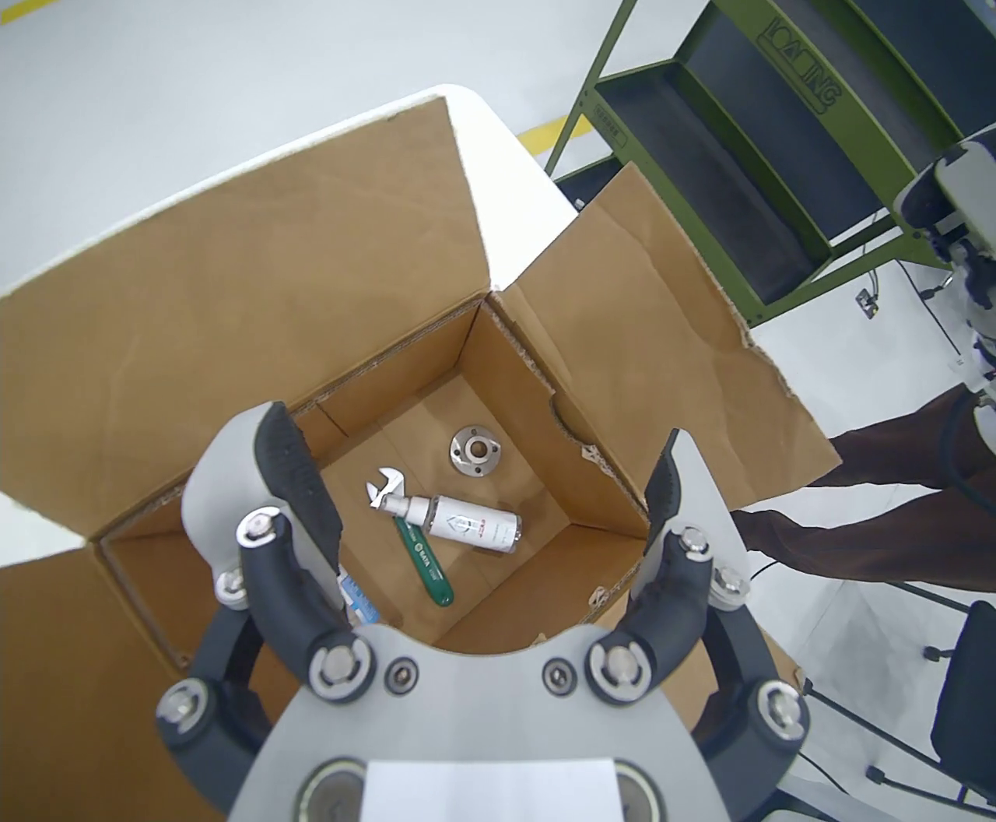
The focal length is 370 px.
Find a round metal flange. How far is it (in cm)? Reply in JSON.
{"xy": [475, 452], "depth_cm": 34.4}
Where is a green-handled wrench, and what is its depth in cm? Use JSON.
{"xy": [426, 566], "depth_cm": 30.8}
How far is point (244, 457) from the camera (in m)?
0.083
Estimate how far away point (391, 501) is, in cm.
30.6
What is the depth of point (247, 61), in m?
1.163
